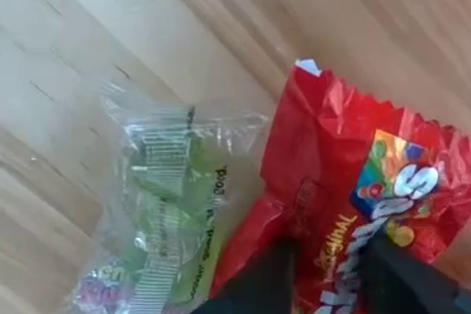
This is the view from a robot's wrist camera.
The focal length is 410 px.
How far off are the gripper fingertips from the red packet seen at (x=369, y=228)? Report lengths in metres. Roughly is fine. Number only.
0.02
